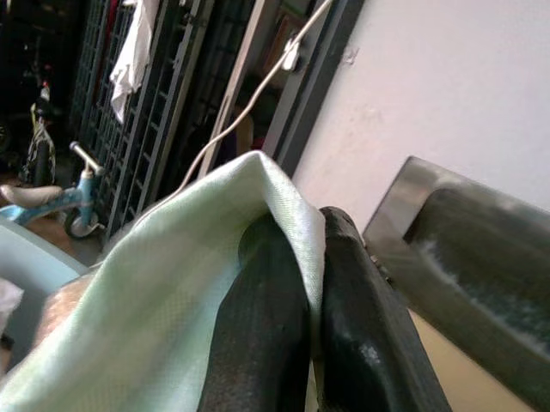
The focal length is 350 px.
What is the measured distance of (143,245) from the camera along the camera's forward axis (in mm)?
76

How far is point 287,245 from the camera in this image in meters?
0.067

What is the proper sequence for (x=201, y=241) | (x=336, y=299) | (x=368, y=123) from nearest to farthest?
(x=336, y=299) < (x=201, y=241) < (x=368, y=123)

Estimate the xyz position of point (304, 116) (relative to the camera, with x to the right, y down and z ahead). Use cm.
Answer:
(6.8, -20.3, 82.7)

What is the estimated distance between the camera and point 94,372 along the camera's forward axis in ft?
0.244

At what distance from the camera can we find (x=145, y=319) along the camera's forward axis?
0.080 metres

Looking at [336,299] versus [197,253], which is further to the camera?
[197,253]

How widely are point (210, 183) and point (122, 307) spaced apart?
3.4 cm

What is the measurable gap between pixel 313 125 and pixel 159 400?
0.795 m

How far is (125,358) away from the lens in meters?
0.078

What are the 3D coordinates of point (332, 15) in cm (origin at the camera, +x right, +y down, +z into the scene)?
(12.5, -41.4, 77.0)

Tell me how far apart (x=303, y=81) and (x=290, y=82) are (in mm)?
37

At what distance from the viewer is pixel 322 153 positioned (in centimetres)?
81.2

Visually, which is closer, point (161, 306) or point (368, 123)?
point (161, 306)

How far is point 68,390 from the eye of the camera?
7.2cm

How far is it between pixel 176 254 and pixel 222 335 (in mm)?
29

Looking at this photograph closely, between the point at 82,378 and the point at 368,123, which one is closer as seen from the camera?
the point at 82,378

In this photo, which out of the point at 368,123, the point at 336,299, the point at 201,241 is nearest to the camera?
the point at 336,299

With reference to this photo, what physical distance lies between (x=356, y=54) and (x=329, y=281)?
2.610 ft

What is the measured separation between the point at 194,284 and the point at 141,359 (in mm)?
21

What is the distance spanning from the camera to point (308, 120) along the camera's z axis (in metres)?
0.830

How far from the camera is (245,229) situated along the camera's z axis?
0.082 meters

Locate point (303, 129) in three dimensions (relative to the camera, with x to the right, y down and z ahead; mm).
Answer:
(67, -174, 836)
